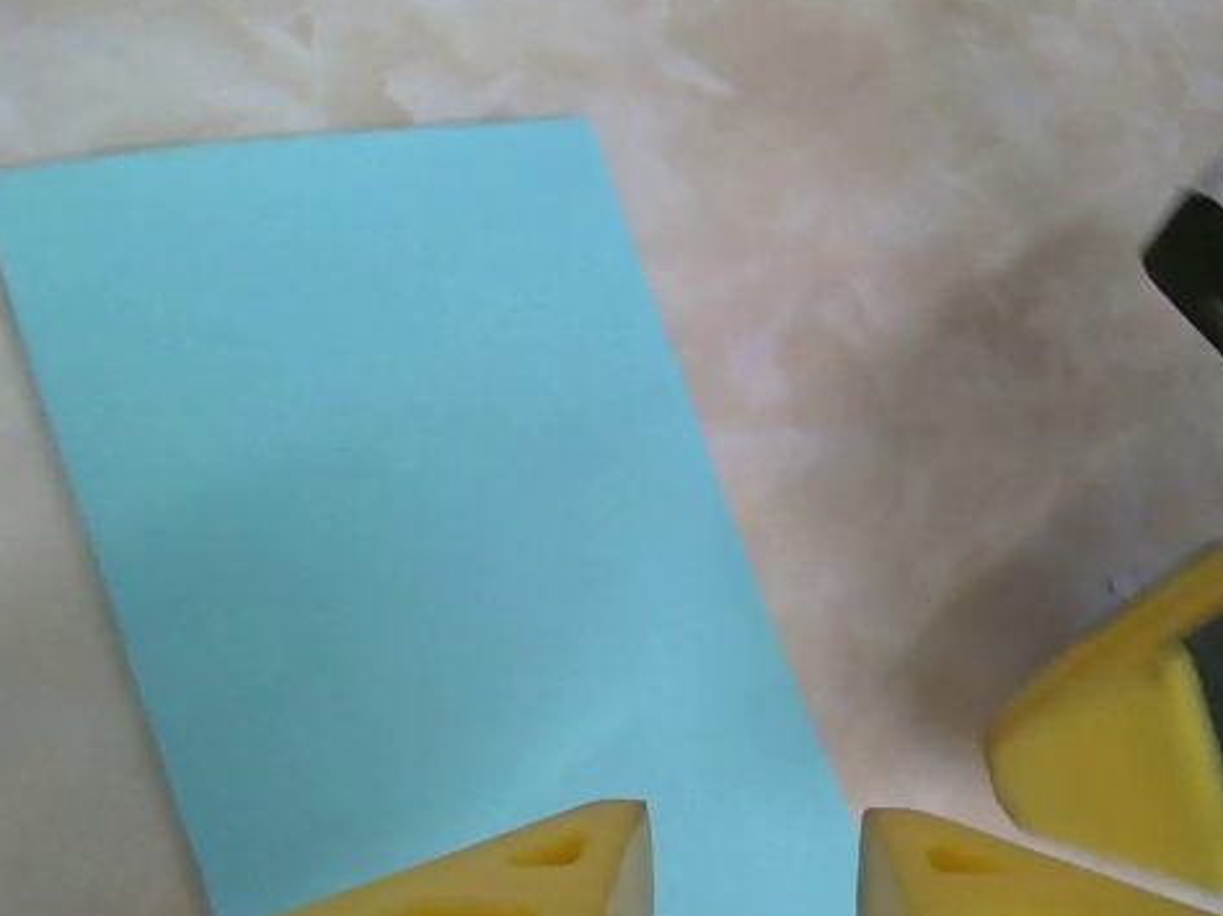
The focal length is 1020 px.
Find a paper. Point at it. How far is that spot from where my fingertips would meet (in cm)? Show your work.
Where the fingertips would meet: at (757, 858), depth ≈ 9.4 cm
Paper: at (417, 542), depth ≈ 16.3 cm
Ahead = object depth - fingertip depth = 16.3 - 9.4 = 6.9 cm
Right of the fingertips ≈ -5.4 cm
Down from the fingertips ≈ -2.5 cm
Distance = √(ahead² + right² + down²) = √(6.9² + (-5.4)² + (-2.5)²) = 9.1 cm
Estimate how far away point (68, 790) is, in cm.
13.4
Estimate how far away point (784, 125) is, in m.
0.22
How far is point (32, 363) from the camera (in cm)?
14.4
